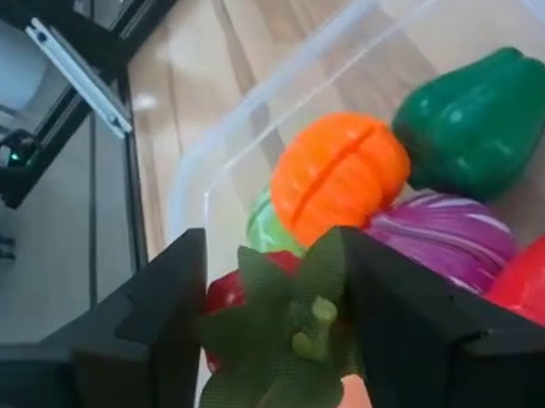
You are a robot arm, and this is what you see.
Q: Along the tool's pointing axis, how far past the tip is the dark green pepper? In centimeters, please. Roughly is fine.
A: 5 centimeters
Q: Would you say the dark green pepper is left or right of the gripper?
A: Right
